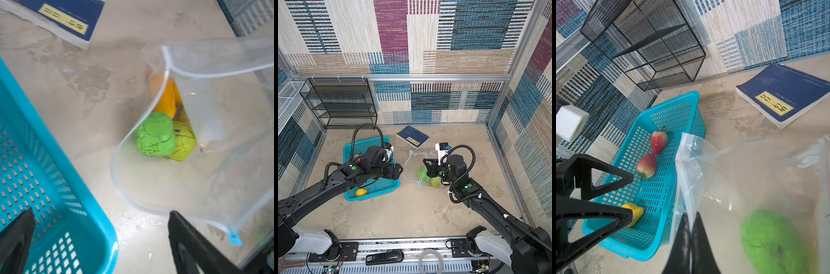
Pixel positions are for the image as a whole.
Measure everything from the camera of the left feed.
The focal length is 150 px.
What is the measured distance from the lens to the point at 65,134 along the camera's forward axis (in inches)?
9.85

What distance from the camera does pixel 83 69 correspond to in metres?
0.29

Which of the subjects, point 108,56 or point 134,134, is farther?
point 108,56

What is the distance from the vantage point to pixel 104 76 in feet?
1.01

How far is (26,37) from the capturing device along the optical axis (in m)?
0.24

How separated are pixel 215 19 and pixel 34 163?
24.57 inches

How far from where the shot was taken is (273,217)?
0.45 meters

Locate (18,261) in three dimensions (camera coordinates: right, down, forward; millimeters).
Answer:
(-61, 61, 70)

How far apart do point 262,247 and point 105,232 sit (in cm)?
40.2

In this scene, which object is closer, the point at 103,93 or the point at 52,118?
the point at 52,118

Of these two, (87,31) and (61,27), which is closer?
(61,27)

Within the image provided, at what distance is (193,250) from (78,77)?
29.1 cm

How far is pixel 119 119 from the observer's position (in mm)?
306

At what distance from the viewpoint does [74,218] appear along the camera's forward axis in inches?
8.55

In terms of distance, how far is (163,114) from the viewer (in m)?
0.26

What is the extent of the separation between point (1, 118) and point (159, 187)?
304 mm

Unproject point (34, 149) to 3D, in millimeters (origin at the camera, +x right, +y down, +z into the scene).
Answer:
(-144, 17, 190)

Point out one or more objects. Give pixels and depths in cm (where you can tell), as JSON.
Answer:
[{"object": "bag", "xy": [222, 178]}, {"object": "basket", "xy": [54, 147], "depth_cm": 14.6}]
